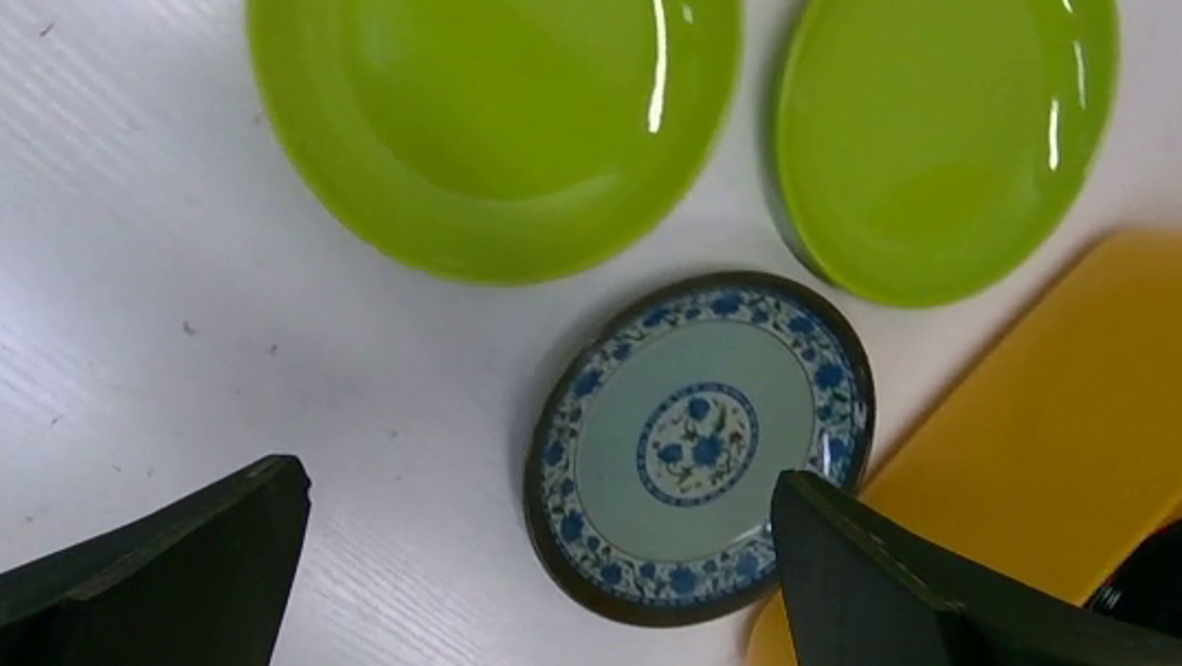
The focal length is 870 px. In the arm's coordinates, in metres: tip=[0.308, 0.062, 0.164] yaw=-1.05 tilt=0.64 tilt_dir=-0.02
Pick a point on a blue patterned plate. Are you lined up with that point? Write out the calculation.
Blue patterned plate: pixel (728, 381)
Spot straight below the gripper: (387, 285)
Error right in the picture: about 0.128 m
Error up in the picture: about -0.048 m
Picture right, in the arm's axes = (cos(yaw), sin(yaw)) = (cos(-1.05), sin(-1.05)) = (0.498, -0.867)
Picture up, in the arm's axes = (-sin(yaw), cos(yaw)) = (0.867, 0.498)
Move = error right * picture right + error up * picture up = 0.128 * (0.498, -0.867) + (-0.048) * (0.867, 0.498) = (0.022, -0.135) m
Target = tip + move = (0.308, 0.062) + (0.022, -0.135) = (0.330, -0.073) m
Length of the move = sqrt(0.022^2 + (-0.135)^2) = 0.137 m
Lined up (within 0.02 m)? 0.137 >= 0.02, so no
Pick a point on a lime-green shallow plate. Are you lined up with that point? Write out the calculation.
Lime-green shallow plate: pixel (493, 34)
Spot straight below the gripper: (387, 285)
Error right in the picture: about 0.036 m
Error up in the picture: about 0.077 m
Picture right, in the arm's axes = (cos(yaw), sin(yaw)) = (cos(-1.05), sin(-1.05)) = (0.498, -0.867)
Picture up, in the arm's axes = (-sin(yaw), cos(yaw)) = (0.867, 0.498)
Move = error right * picture right + error up * picture up = 0.036 * (0.498, -0.867) + 0.077 * (0.867, 0.498) = (0.085, 0.007) m
Target = tip + move = (0.308, 0.062) + (0.085, 0.007) = (0.393, 0.069) m
Length of the move = sqrt(0.085^2 + 0.007^2) = 0.085 m
Lined up (within 0.02 m)? 0.085 >= 0.02, so no
